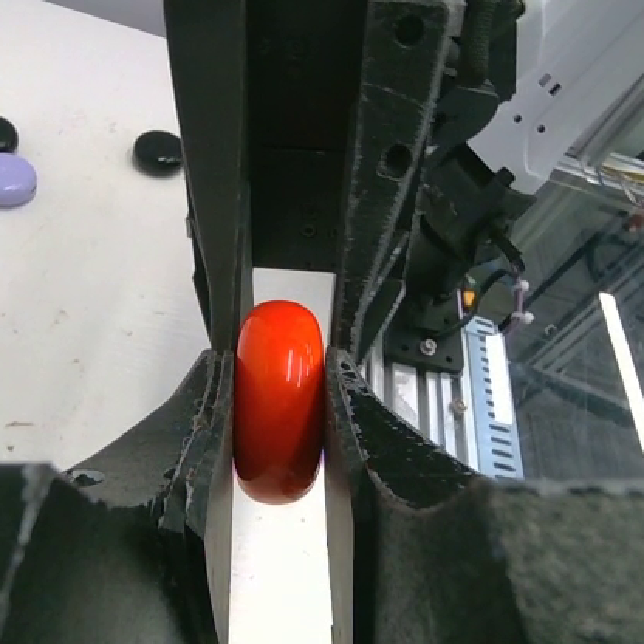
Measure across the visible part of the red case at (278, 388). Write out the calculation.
Physical size ≈ 4.5 cm
Opposite edges: (278, 301), (278, 503)
Size in the image = 503 - 301 = 202 px
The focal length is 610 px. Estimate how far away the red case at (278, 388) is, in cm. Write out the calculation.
Depth = focal length · physical size / size in the image = 610 · 4.5 / 202 = 13.6 cm
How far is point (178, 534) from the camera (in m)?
0.06
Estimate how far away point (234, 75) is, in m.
0.16
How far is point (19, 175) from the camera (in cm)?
48.3
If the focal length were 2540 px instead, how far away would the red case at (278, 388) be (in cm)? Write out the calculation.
Depth = focal length · physical size / size in the image = 2540 · 4.5 / 202 = 56.6 cm
